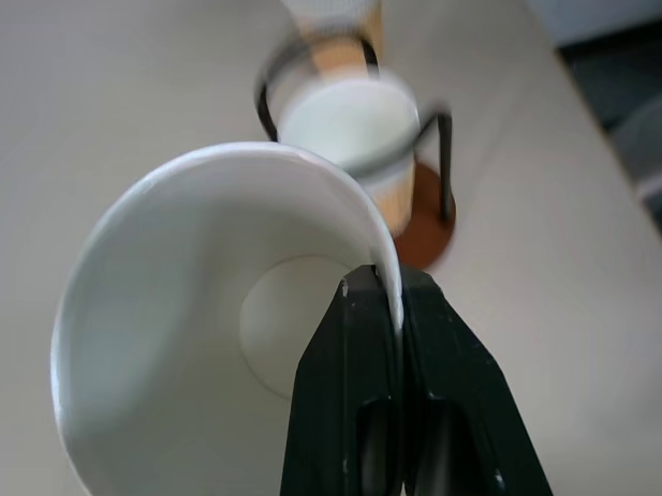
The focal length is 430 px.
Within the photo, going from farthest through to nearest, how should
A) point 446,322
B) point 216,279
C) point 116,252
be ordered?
point 216,279 > point 116,252 > point 446,322

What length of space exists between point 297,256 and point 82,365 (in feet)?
0.238

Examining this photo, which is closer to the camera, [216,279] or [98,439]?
[98,439]

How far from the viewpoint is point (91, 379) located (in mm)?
89

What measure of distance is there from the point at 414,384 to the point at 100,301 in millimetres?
70

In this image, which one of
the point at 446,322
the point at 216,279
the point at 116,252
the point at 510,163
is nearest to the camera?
the point at 446,322

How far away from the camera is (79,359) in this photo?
88 mm

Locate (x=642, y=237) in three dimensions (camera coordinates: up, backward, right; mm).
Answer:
(7, -254, 190)

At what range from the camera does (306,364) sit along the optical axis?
64mm

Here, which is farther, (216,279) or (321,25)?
(321,25)

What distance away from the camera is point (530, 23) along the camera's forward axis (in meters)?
0.330

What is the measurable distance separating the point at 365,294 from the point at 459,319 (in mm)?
16

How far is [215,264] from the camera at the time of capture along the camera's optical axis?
127mm

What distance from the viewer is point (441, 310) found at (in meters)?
0.070

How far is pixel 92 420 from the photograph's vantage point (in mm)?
86

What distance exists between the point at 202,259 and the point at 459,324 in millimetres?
78

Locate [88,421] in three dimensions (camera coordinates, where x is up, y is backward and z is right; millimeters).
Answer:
(-35, -85, -49)

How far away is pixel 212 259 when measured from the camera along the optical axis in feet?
0.408

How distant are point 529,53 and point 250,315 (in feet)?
0.997

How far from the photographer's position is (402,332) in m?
0.069

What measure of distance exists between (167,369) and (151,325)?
13 mm

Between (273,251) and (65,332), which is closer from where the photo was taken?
(65,332)

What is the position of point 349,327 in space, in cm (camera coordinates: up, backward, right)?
(-1.2, -6.6, 0.3)
